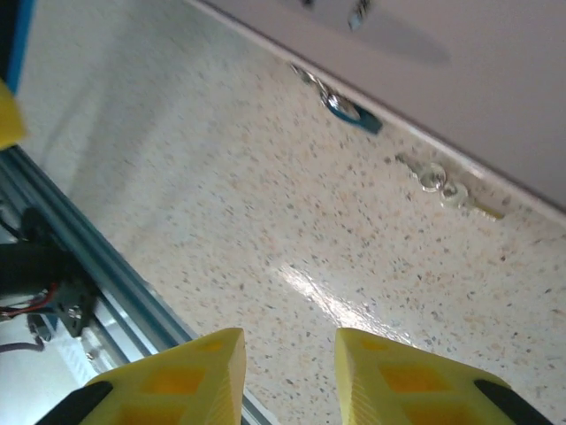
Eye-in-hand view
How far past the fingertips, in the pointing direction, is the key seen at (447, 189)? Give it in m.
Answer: 0.100m
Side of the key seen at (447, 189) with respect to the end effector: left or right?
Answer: right
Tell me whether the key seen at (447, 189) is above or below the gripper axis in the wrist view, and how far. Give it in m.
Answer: 0.005m up
